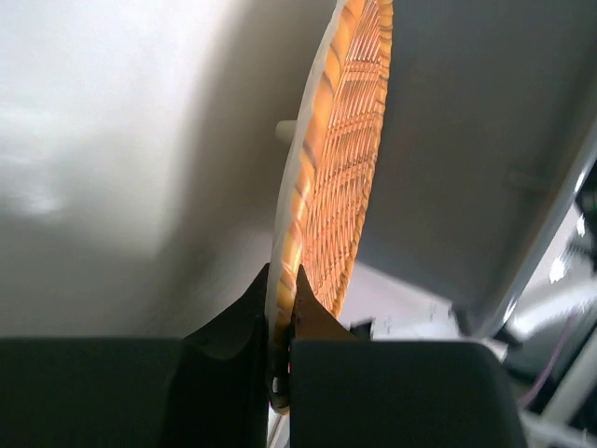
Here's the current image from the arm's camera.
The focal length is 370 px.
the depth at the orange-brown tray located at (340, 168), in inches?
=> 7.4 in.
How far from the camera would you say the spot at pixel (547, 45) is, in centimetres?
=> 19.8 cm.
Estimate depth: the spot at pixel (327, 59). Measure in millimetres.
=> 92 mm.
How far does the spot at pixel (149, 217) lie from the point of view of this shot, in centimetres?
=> 8.5 cm.
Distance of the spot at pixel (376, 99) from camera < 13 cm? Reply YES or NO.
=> NO.
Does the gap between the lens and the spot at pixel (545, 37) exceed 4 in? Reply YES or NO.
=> YES.
